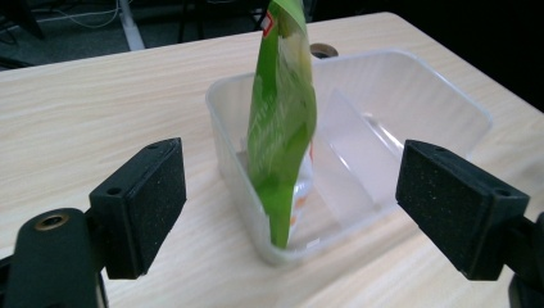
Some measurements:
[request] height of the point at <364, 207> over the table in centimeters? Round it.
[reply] ~4 centimeters
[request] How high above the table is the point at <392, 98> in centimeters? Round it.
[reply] ~4 centimeters
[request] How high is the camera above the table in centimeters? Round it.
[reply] ~24 centimeters
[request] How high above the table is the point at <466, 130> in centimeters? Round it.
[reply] ~7 centimeters
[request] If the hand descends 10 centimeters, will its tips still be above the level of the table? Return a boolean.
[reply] True
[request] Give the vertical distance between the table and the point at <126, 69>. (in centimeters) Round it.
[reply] ~0 centimeters
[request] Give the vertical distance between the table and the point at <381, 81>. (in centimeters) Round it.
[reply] ~5 centimeters
